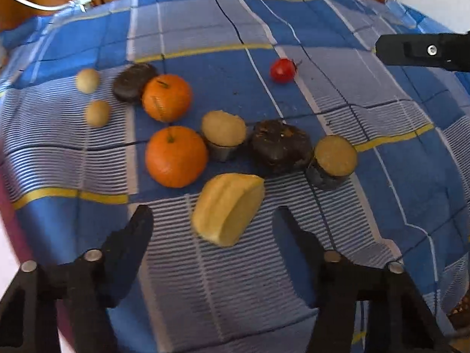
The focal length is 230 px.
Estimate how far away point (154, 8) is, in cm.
30.3
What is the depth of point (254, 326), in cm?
10.9
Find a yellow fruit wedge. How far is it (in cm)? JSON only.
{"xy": [227, 208], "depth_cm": 13.0}
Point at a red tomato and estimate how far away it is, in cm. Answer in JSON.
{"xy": [283, 70], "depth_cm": 21.2}
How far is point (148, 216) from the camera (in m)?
0.101
